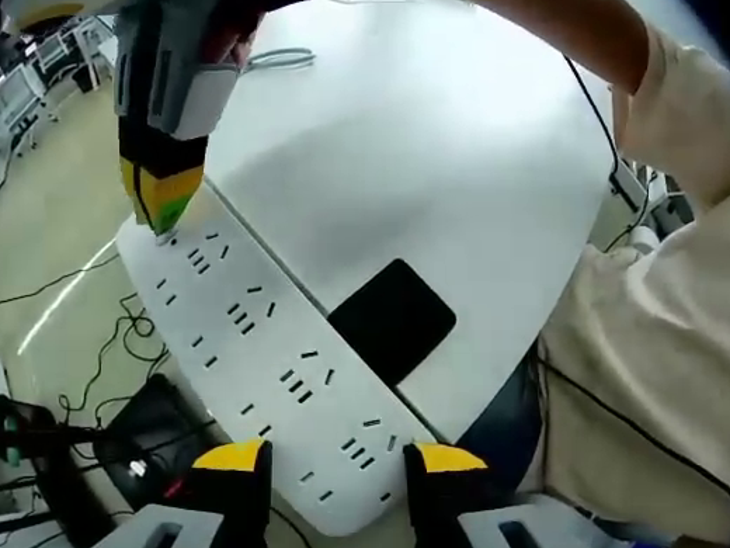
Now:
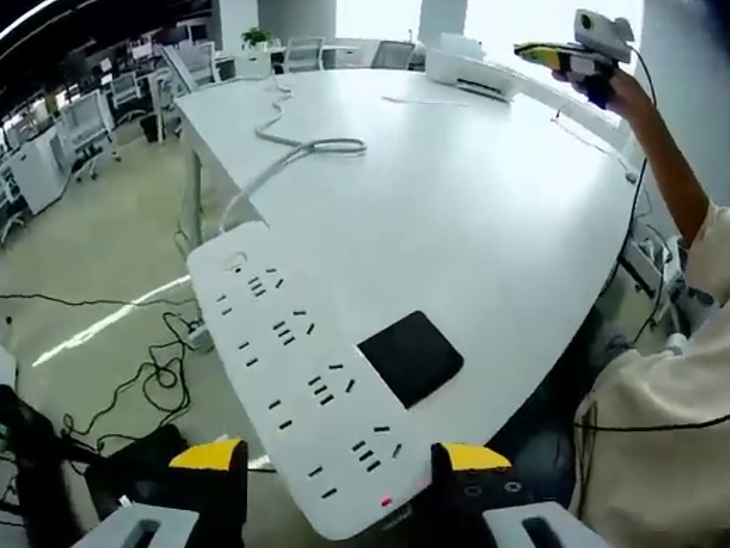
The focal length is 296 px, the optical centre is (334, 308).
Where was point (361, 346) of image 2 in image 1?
[333, 319]
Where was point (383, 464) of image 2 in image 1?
[378, 459]
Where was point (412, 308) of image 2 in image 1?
[389, 257]
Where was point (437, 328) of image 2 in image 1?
[422, 278]
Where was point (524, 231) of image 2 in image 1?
[510, 146]
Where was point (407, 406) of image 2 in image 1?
[396, 385]
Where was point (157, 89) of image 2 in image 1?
[85, 40]
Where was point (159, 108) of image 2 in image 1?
[89, 57]
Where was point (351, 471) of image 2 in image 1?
[344, 471]
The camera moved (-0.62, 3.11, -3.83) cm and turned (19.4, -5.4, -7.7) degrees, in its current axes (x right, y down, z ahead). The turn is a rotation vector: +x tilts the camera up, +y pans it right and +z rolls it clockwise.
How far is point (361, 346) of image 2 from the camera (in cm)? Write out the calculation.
Same point in image 1: (333, 319)
Lens distortion: small
Corrected for the turn = (333, 319) rotated by (-19.4, 5.4, 7.7) degrees = (353, 427)
Disparity in y = 427 - 346 = 81 px
Pixels from centre = 427 - 308 = 119 px
Depth = (focal length * move down - pixels from centre * move ahead) / disparity = (296 * 3.11 - 119 * (-3.83)) / 81 = (920.56 - (-455.77)) / 81 = 1376.33 / 81 = 17.0 cm
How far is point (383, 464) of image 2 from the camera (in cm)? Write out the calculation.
Same point in image 1: (378, 459)
Lens distortion: too large to triangulate
Depth by eye: about 12.6 cm
